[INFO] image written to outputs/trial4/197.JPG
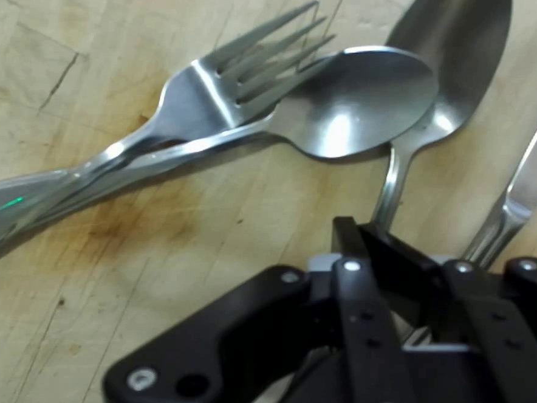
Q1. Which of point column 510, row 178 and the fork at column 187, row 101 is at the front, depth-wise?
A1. the fork at column 187, row 101

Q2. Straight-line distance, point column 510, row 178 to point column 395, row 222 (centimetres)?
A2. about 5.0 cm

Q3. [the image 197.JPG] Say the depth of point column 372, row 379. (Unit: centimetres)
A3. about 7.6 cm

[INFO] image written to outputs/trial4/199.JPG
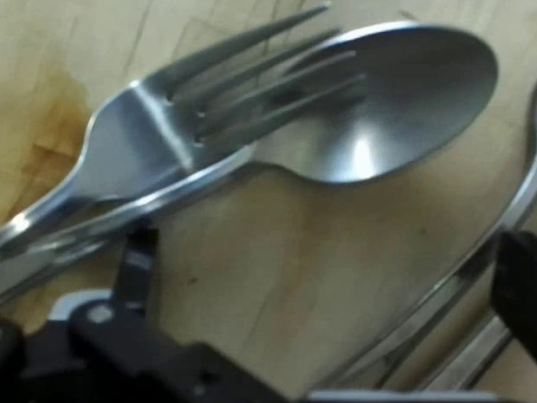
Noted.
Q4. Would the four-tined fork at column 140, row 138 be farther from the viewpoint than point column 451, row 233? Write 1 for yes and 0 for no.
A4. 0

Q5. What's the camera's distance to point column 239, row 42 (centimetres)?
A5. about 14.4 cm

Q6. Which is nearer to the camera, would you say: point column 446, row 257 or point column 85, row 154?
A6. point column 85, row 154

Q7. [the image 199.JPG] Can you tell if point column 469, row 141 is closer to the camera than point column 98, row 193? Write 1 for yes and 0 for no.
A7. 0

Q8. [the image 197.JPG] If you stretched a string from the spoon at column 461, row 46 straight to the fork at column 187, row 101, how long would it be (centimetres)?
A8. about 10.2 cm

